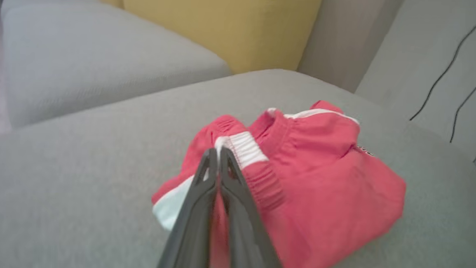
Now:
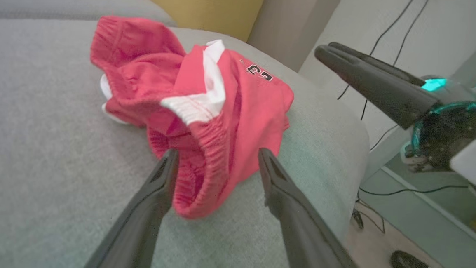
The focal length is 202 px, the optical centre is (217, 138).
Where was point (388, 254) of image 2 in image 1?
out of view
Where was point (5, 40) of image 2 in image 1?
[107, 150]
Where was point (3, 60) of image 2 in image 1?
[114, 182]
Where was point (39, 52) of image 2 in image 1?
[140, 161]
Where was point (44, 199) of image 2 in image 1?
out of view
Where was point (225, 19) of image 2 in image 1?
[277, 50]
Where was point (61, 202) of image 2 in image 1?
out of view
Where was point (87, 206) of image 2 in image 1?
out of view
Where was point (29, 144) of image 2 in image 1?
out of view
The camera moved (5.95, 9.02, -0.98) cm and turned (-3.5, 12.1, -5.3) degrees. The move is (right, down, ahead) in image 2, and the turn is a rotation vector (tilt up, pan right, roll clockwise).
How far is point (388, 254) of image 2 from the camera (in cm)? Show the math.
Match in image 1: out of view, so can't triangulate
Depth by eye ~ 67.2 cm
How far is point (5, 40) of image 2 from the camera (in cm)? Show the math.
Match in image 1: (107, 150)
Lens distortion: too large to triangulate
Depth by eye ~ 19.7 cm
